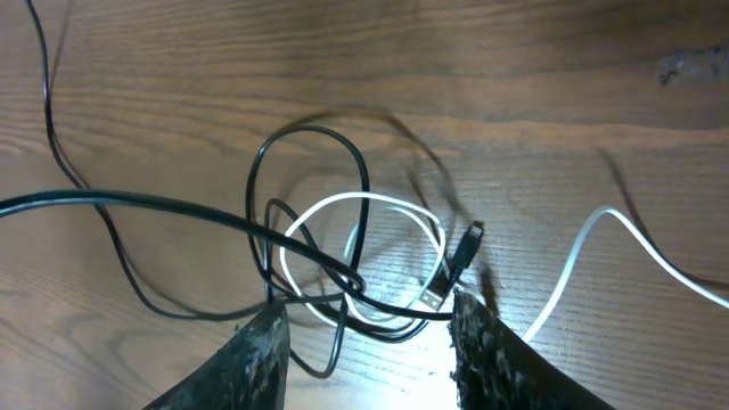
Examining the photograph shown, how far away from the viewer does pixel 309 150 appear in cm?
27.6

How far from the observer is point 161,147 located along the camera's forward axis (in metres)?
0.341

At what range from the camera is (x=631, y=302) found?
20.3 centimetres

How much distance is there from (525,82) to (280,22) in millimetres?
179

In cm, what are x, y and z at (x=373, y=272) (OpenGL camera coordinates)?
(0.9, -5.0, -26.7)

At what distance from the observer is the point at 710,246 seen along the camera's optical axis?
0.611ft

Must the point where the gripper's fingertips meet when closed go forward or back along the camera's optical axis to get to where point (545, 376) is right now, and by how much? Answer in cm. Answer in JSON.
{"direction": "back", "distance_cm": 3.4}

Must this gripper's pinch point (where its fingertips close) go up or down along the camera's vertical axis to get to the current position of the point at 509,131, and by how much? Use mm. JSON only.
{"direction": "up", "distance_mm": 77}

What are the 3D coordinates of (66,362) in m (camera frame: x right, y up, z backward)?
(-0.368, -0.199, -0.458)

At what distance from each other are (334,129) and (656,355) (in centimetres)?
23.7

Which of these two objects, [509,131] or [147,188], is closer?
[509,131]

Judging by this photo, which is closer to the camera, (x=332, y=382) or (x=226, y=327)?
(x=332, y=382)

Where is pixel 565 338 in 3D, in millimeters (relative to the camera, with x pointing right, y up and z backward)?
(122, -81, -219)

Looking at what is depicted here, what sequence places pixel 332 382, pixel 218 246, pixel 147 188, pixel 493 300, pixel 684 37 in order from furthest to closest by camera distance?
pixel 147 188
pixel 218 246
pixel 332 382
pixel 493 300
pixel 684 37

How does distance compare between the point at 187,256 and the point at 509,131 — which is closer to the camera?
the point at 509,131

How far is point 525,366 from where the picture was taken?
6.5 cm

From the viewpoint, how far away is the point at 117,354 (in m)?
0.411

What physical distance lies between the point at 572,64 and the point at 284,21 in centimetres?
19.6

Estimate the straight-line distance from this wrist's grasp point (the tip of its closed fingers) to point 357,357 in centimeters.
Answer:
20.4

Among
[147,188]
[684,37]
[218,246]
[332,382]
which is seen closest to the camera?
[684,37]

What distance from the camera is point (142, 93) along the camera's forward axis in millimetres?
343

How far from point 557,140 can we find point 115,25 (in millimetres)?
395

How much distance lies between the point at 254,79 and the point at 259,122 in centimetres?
3.4

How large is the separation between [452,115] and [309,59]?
11.3cm

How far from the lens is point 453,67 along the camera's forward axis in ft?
0.746

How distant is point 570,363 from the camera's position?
0.721ft

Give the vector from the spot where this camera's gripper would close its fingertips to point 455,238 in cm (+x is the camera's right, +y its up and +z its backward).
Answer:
(6.1, 1.2, -14.5)
